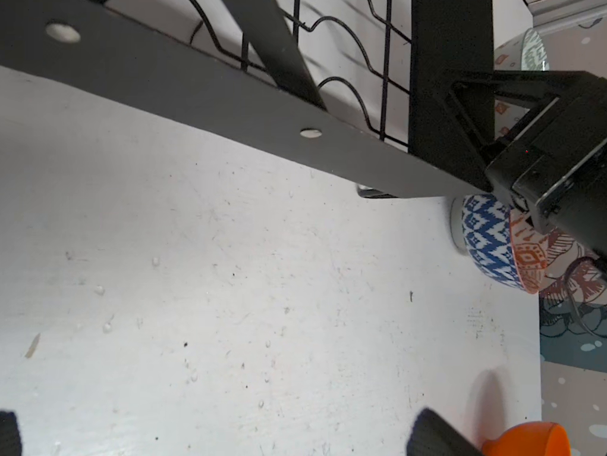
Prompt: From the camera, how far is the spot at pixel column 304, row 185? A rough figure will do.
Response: About 10 inches.

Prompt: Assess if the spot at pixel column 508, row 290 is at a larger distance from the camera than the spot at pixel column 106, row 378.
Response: Yes

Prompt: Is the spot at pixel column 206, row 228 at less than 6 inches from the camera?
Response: No

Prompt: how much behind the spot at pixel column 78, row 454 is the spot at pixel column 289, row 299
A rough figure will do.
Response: By about 4 inches.

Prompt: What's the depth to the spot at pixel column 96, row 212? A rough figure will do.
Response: The depth is 6 inches.

